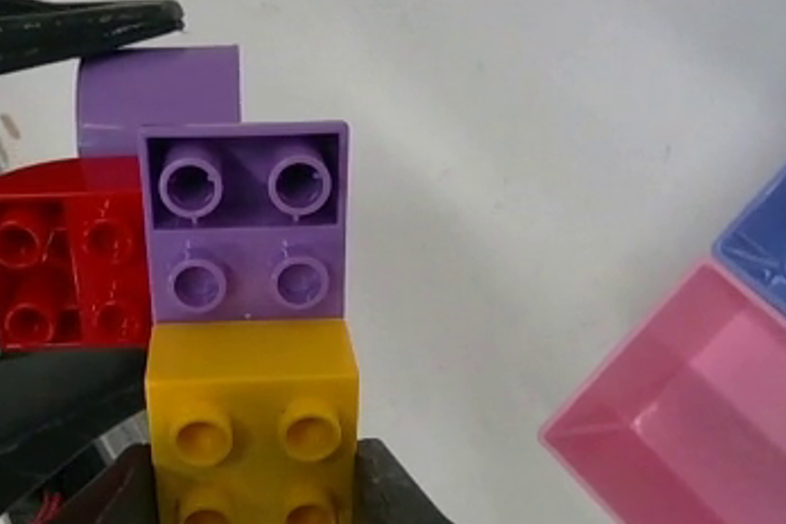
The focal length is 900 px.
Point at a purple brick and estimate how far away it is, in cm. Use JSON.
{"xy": [138, 89], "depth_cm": 17.6}
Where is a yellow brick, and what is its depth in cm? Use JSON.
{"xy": [249, 400], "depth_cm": 13.4}
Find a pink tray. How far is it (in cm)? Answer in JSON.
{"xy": [755, 468], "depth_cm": 29.5}
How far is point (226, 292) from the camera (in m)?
0.144
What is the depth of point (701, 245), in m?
0.313
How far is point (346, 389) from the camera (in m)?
0.134
